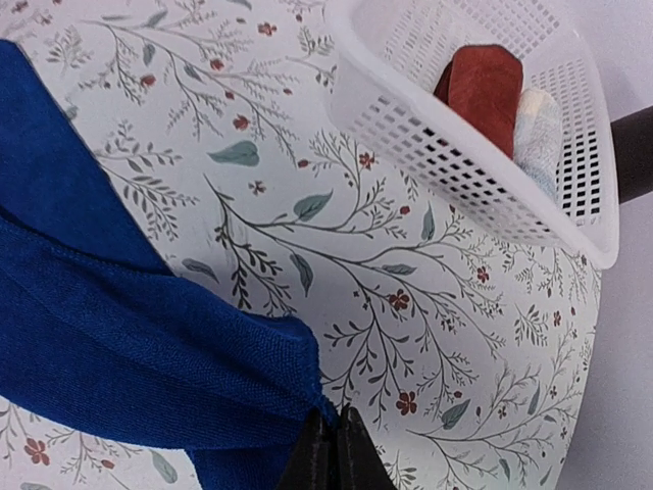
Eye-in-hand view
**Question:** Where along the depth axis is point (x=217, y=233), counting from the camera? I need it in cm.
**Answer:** 20.5 cm

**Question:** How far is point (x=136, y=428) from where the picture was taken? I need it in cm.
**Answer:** 15.4 cm

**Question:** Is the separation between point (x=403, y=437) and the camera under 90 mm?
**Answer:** no

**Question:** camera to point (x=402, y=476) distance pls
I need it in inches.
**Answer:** 8.4 in

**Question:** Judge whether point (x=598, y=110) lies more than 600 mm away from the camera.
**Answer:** no

